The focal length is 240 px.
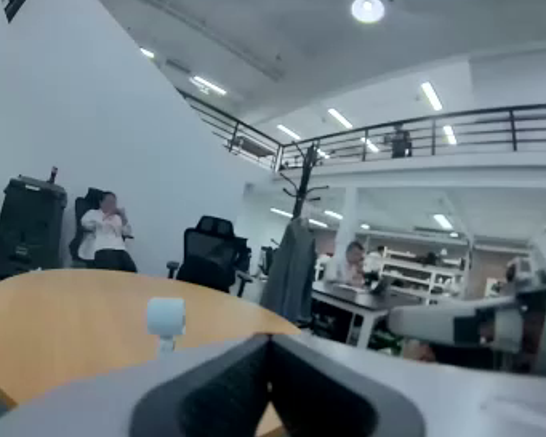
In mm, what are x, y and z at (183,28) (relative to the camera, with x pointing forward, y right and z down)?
(3801, -1704, -3750)

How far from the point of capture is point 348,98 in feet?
15.204

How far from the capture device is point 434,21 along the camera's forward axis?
259.4 centimetres

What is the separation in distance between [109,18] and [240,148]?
2.976 meters

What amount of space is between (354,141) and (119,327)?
4.236 metres

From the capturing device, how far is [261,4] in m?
3.256

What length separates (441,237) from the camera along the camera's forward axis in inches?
155.64

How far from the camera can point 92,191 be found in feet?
6.296

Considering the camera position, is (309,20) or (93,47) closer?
(93,47)

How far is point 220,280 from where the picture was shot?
181.2cm

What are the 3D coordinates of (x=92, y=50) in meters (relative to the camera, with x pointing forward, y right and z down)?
(1.800, -1.838, -1.751)

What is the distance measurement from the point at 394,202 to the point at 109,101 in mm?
4120

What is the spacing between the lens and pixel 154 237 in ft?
7.913

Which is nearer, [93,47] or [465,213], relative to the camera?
[93,47]

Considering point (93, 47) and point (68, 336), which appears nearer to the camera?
point (68, 336)

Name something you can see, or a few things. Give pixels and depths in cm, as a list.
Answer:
- fan (165, 319): 28.5 cm

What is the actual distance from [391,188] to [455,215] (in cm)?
159.4

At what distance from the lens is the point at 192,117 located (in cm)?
265.8
